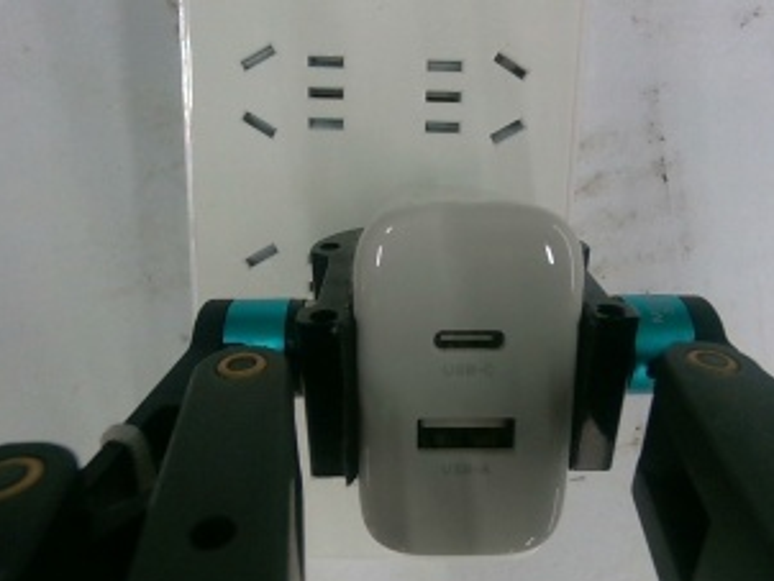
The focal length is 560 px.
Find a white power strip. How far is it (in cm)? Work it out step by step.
Pixel: (367, 101)
Edges: (190, 151), (570, 151)
Size in the image = 570 - 190 = 380 px
Physical size: about 8.3 cm
Depth = focal length * physical size / size in the image = 560 * 8.3 / 380 = 12.2 cm
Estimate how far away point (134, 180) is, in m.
0.150
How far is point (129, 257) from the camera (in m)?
0.153
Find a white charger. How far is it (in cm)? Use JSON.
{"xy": [470, 267], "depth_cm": 8.3}
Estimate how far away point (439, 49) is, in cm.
11.9
